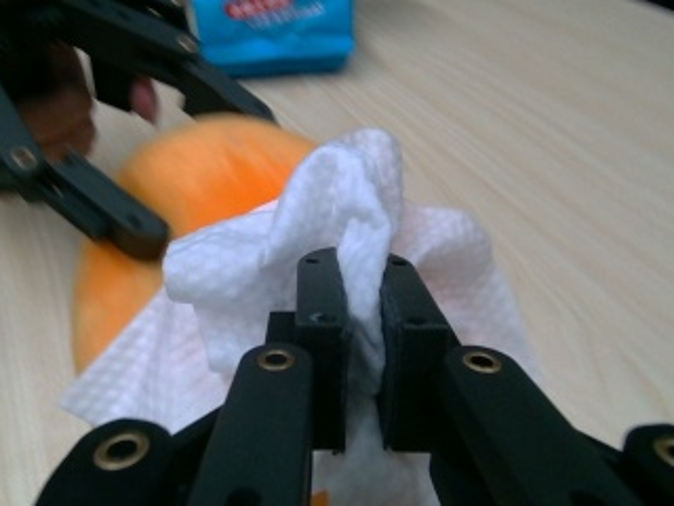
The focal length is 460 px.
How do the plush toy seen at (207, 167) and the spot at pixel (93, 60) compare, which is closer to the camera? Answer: The plush toy seen at (207, 167)
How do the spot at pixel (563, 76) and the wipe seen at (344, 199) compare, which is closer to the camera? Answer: The wipe seen at (344, 199)
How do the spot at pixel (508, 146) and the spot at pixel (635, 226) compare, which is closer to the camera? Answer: The spot at pixel (635, 226)
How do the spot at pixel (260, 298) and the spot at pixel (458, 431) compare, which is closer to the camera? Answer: The spot at pixel (458, 431)
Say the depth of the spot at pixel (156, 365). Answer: Roughly 0.104 meters
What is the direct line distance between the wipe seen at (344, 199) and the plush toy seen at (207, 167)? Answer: Roughly 0.053 meters
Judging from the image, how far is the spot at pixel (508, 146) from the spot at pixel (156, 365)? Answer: Roughly 0.262 meters
